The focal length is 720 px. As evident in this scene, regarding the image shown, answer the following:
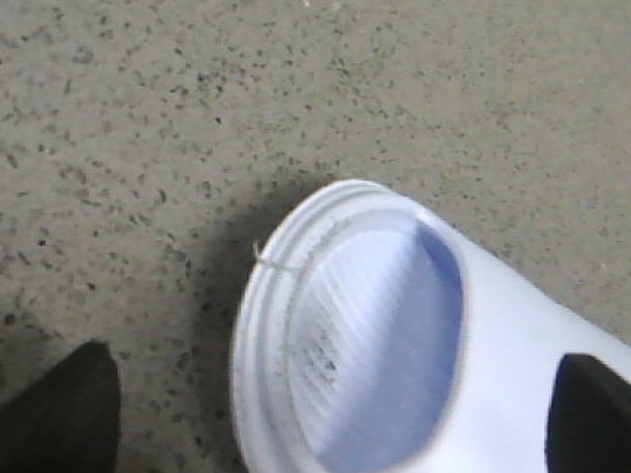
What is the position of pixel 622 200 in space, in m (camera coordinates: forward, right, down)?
(0.366, 0.157, -0.018)

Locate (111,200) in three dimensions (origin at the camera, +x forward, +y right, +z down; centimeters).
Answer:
(16.6, -4.6, -0.8)

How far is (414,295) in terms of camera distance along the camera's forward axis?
207 mm

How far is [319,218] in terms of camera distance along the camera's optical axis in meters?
0.171

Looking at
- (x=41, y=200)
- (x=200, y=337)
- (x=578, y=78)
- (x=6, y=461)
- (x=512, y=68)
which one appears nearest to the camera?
(x=6, y=461)

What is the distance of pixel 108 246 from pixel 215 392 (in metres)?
0.044

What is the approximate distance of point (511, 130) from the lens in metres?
0.299

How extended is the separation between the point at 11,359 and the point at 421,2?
19.4 cm

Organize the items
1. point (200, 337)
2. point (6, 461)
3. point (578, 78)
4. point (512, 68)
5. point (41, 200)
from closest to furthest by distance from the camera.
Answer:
point (6, 461)
point (41, 200)
point (200, 337)
point (512, 68)
point (578, 78)

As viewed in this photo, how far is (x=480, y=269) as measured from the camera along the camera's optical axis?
19.5 cm

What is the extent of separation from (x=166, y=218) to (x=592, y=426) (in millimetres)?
109

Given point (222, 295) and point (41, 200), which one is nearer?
point (41, 200)

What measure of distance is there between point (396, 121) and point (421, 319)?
75 millimetres

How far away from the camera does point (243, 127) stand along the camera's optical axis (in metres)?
0.197

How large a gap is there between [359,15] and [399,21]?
0.072 feet

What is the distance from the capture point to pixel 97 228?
162 mm

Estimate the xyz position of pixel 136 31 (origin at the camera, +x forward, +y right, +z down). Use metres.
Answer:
(0.178, -0.044, -0.050)

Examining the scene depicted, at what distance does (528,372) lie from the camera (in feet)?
0.610

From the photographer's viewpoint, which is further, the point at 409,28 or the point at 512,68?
the point at 512,68

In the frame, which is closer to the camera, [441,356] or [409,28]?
[441,356]

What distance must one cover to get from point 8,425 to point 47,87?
93mm

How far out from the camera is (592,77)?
36.9 centimetres

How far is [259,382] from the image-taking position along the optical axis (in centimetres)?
15.1
